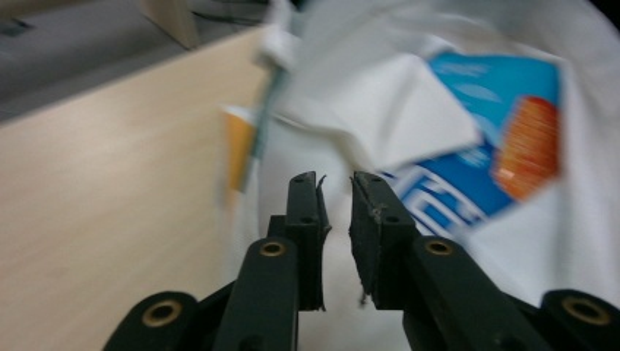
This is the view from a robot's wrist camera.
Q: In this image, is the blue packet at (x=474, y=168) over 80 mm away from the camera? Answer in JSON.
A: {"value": true}
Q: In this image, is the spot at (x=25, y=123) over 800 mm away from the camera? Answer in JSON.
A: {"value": false}
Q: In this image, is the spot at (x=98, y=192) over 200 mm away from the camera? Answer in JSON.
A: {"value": true}
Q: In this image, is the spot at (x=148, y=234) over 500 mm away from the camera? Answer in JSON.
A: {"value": false}
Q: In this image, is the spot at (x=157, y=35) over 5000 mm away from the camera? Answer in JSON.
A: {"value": false}
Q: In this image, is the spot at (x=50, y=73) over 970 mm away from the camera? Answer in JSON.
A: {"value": true}
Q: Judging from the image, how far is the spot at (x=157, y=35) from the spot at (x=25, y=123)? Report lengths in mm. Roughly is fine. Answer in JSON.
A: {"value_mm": 1916}
